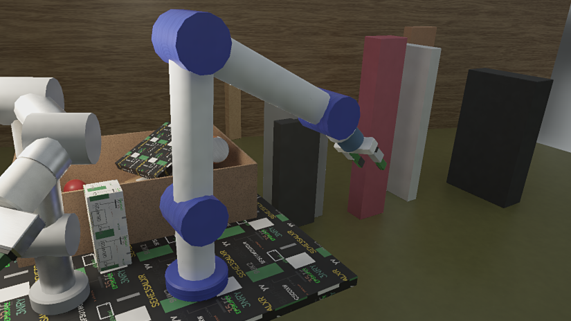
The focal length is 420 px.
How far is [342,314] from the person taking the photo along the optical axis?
81.85 inches

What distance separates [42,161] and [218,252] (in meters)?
0.530

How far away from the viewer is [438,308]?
2.148m

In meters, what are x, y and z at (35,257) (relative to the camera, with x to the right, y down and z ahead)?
(-0.481, 0.186, 0.798)

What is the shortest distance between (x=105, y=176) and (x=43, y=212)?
61.7cm

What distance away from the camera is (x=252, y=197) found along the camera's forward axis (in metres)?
1.188

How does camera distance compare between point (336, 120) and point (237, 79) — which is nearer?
point (237, 79)

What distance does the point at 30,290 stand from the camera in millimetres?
838

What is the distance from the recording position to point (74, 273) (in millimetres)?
862

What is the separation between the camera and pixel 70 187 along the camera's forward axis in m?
1.231

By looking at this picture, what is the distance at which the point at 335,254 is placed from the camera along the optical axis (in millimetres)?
2564

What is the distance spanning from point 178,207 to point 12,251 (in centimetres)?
32.1

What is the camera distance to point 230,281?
942 millimetres

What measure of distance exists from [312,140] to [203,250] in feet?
6.064

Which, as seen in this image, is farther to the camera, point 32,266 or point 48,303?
point 32,266

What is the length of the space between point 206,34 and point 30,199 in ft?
1.214

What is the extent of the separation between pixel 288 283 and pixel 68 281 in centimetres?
45.9

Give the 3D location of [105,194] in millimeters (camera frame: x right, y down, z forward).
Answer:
(-391, 74, 903)

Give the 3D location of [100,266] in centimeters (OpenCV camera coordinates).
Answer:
(-42.5, 24.2, 95.2)

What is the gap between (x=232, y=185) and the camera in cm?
114.5
